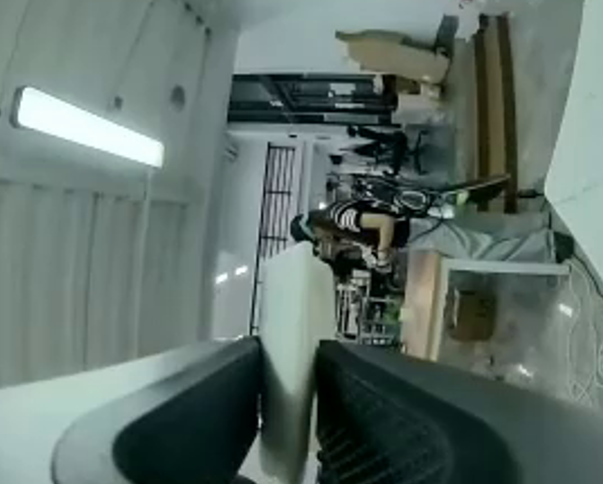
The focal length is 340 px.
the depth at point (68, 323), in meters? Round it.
2.17
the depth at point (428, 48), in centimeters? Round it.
349
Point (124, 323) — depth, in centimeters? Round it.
282
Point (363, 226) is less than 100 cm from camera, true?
nope
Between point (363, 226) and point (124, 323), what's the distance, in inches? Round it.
88
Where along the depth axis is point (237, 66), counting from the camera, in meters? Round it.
4.66
